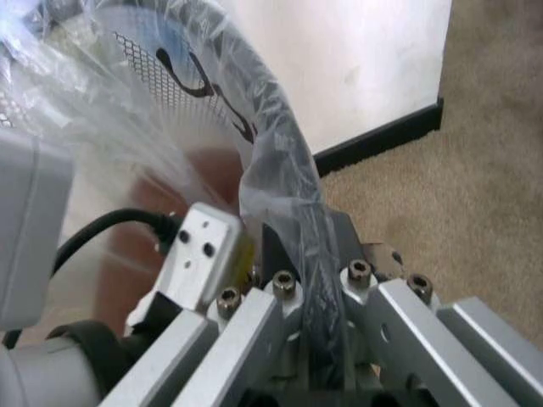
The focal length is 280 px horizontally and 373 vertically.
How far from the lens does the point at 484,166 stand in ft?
1.70

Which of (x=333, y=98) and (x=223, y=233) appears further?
(x=333, y=98)

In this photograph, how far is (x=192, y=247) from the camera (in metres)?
0.18

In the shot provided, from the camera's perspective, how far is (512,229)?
44.5 cm

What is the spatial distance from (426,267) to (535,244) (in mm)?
159

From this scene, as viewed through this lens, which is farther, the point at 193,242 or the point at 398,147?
the point at 398,147

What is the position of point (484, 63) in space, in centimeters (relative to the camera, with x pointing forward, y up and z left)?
(65.2, 25.5, -51.6)

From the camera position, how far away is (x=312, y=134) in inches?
21.54

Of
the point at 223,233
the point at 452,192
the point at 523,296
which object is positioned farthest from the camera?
the point at 452,192

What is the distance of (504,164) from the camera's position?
1.663 ft

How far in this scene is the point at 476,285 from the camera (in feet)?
1.38

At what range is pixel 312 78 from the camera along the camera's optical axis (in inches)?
18.95

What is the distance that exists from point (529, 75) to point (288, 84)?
1.801 ft

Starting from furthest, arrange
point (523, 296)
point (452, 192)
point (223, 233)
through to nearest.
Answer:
point (452, 192)
point (523, 296)
point (223, 233)

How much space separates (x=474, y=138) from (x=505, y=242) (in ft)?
0.63

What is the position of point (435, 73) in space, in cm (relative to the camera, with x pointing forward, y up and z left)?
(52.0, 18.9, -31.7)

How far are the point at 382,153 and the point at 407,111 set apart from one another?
8.1cm

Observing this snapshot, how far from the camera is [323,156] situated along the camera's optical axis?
0.58 metres

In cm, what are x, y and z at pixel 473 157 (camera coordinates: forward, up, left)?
(53.4, 7.0, -40.1)

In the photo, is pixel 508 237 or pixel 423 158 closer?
pixel 508 237

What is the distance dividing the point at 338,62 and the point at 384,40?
83mm

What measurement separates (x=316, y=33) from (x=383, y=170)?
265 mm

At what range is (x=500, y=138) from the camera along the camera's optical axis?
539 mm
